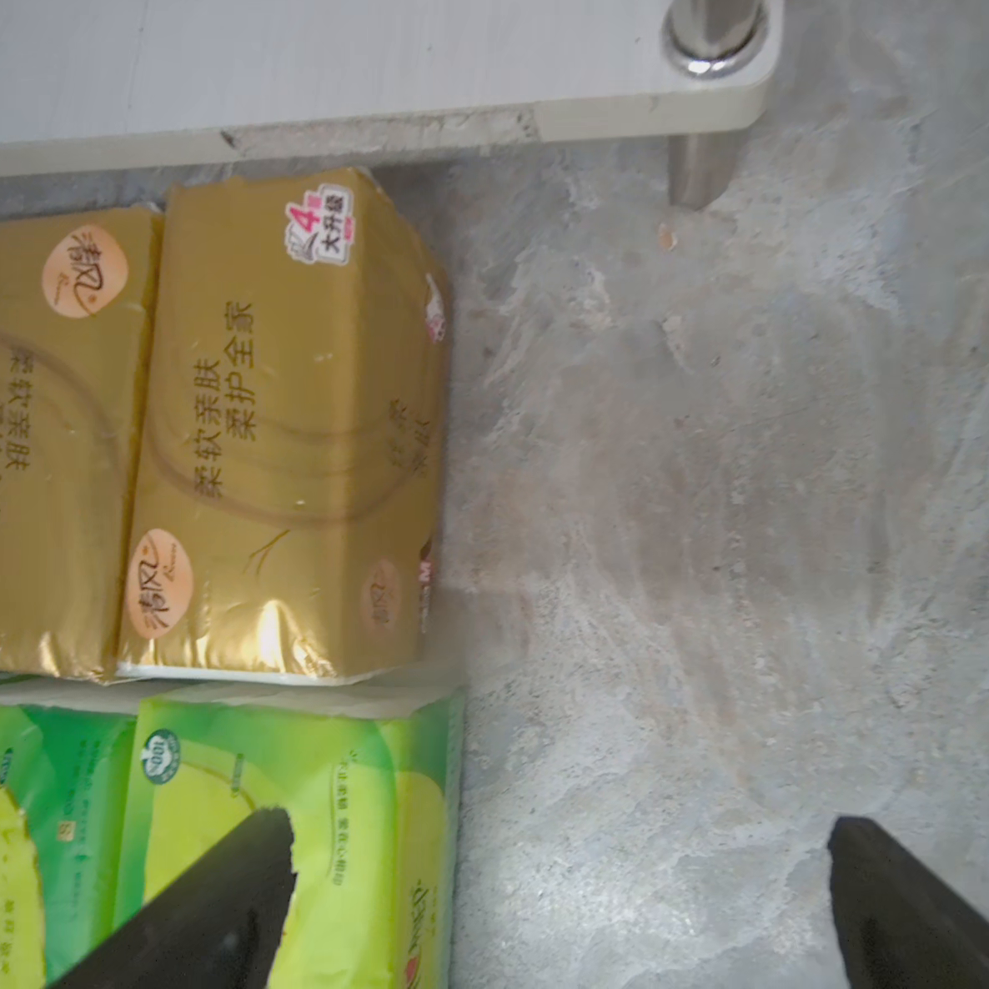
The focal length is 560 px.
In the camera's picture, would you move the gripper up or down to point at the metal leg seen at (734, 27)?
Direction: up.
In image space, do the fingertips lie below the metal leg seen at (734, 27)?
Yes.
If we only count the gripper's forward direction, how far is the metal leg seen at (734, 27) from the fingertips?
The metal leg seen at (734, 27): 0.141 metres.
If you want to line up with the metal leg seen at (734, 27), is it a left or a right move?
That's right.
